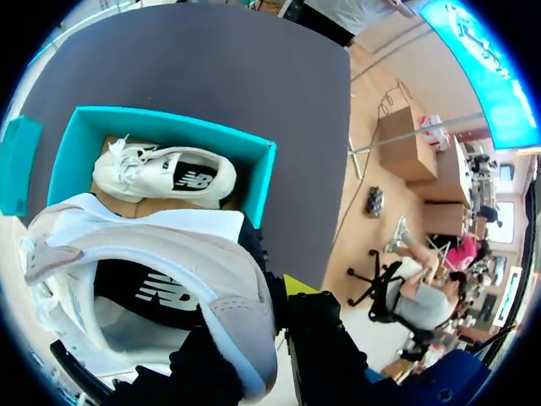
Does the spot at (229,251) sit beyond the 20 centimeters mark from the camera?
No
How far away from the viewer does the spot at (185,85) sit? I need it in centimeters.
Maybe 31.4 centimeters.
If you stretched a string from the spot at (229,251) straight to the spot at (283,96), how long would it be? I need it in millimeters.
Best guess: 428 millimeters.
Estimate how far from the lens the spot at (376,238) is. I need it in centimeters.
Depth: 147.9 centimeters.
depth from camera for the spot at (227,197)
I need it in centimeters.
About 33.6 centimeters.
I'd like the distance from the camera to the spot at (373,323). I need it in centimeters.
I'd say 151.8 centimeters.
